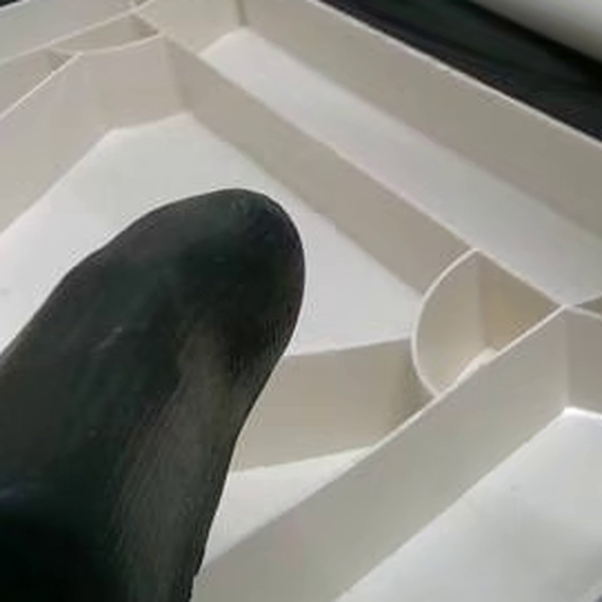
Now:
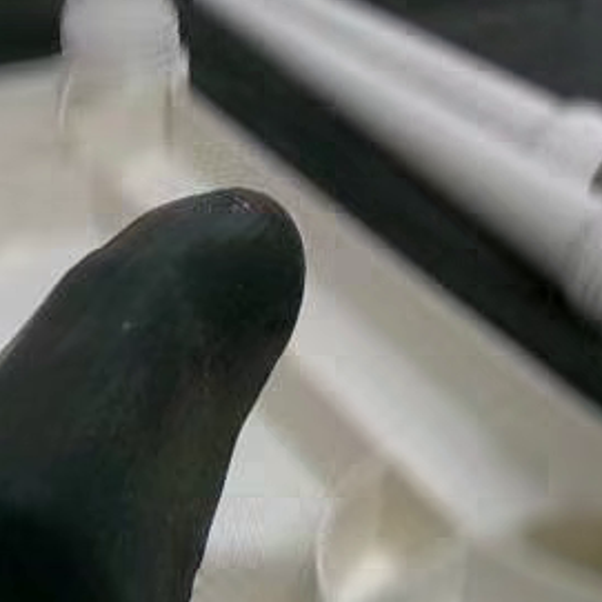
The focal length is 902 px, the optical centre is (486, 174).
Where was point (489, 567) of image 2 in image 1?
[588, 334]
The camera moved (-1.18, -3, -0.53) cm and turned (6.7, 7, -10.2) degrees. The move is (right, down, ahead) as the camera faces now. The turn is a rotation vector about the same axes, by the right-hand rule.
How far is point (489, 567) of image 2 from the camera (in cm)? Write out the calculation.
In image 1: (588, 334)
Lens distortion: small
Corrected for the turn = (588, 334) rotated by (-6.7, -7, 10.2) degrees = (439, 450)
Shift in y = 450 - 567 = -117 px
Pixels from centre = 450 - 174 = 276 px
Depth = (focal length * move down - pixels from centre * move ahead) / shift = (902 * (-3) - 276 * (-0.53)) / (-117) = (-2706 - (-146.28)) / (-117) = -2559.72 / (-117) = 21.9 cm
